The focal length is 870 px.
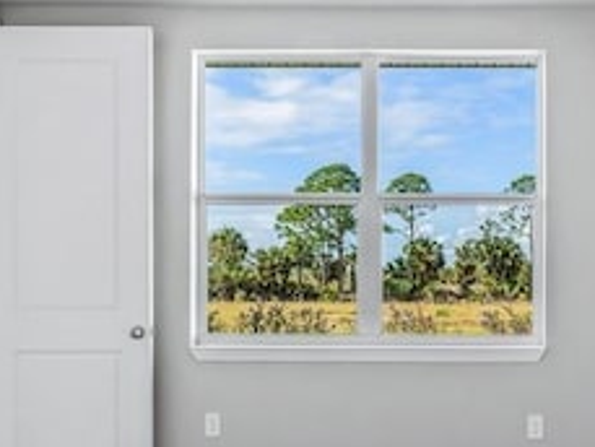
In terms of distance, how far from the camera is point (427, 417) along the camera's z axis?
4.23m

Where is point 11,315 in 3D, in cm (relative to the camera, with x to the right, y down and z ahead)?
(-135, 45, 438)

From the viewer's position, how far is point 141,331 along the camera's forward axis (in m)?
4.29

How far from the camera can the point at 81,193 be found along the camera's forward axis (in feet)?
14.4

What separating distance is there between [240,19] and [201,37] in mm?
214

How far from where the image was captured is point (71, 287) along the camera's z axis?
4.36 meters

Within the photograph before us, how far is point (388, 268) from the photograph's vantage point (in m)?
4.40

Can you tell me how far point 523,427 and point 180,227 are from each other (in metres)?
1.98

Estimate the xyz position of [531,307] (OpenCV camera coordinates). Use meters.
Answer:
(1.19, 0.43, 4.27)

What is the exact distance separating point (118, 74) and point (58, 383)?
152cm

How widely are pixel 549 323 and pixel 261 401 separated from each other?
1.49 metres

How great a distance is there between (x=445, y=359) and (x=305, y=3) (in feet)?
6.18

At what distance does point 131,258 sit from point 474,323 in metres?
1.72

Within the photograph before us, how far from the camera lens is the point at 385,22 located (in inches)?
172

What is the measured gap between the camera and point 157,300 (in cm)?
442

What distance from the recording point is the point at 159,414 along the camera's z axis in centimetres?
439

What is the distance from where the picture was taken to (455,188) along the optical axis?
4.37 meters

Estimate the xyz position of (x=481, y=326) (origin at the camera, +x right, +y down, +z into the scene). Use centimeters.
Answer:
(95, 52, 431)
